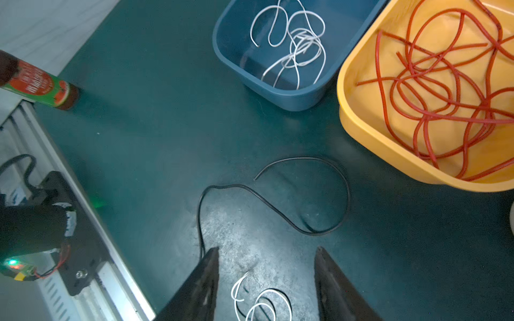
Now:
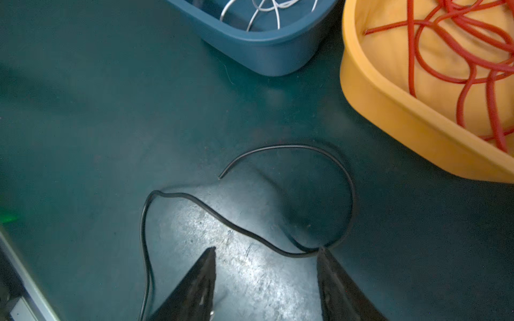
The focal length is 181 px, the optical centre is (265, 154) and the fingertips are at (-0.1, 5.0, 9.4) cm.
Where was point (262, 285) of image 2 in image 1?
[283, 256]
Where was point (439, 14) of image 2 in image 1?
[407, 74]
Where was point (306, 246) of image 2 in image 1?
[314, 229]
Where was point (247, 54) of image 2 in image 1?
[278, 99]
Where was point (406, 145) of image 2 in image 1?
[385, 161]
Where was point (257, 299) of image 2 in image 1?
[279, 266]
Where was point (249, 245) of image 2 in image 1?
[276, 225]
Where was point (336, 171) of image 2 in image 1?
[337, 177]
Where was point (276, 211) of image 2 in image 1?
[294, 204]
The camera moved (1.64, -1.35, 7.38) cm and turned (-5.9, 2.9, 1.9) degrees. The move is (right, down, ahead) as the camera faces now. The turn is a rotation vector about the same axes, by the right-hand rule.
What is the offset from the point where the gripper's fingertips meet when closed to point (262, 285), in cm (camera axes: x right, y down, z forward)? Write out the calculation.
Match in image 1: (283, 256)
Lens distortion: small
With the camera's turn undone = (283, 256) rotated by (5.9, -2.9, -1.9) degrees = (276, 232)
Disparity in y = 232 − 285 = -53 px
Pixels from centre = 232 − 154 = 78 px
Depth = (focal length × move down − pixels from centre × move ahead) ÷ disparity = (181 × (-1.35) − 78 × 7.38) ÷ (-53) = (-244.35 − 575.64) ÷ (-53) = -819.99 ÷ (-53) = 15.5 cm
Right of the camera ≈ -0.3 cm
Down from the camera ≈ 10.6 cm
Offset = (right, down, depth) − fingertips = (-0.3, 10.6, 15.5) − (-0.1, 5.0, 9.4) = (-0.2, 5.6, 6.1) cm
Between the fingers? no
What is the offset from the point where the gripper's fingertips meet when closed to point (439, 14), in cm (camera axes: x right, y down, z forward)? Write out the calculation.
Match in image 1: (407, 74)
Lens distortion: small
With the camera's turn undone = (407, 74) rotated by (5.9, -2.9, -1.9) degrees = (397, 49)
Disparity in x = 397 − 439 = -42 px
Pixels from centre = 397 − 265 = 132 px
Depth = (focal length × move right − pixels from centre × move ahead) ÷ disparity = (181 × 1.64 − 132 × 7.38) ÷ (-42) = (296.84 − 974.16) ÷ (-42) = -677.32 ÷ (-42) = 16.1 cm
Right of the camera ≈ 15.6 cm
Down from the camera ≈ -11.8 cm
Offset = (right, down, depth) − fingertips = (15.6, -11.8, 16.1) − (-0.1, 5.0, 9.4) = (15.7, -16.8, 6.7) cm
Between the fingers? no
